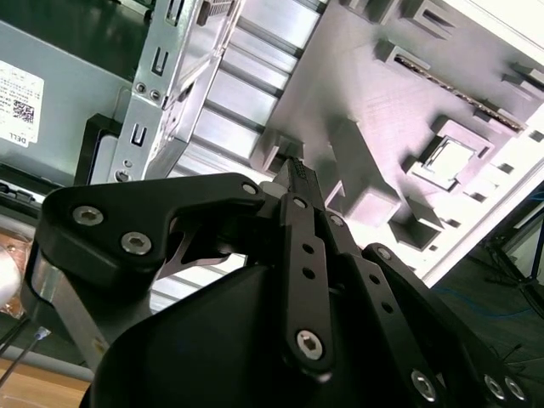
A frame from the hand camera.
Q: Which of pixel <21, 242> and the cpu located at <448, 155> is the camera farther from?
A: pixel <21, 242>
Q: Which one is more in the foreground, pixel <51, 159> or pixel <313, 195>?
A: pixel <313, 195>
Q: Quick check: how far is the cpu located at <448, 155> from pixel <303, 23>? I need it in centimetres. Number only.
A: 18.4
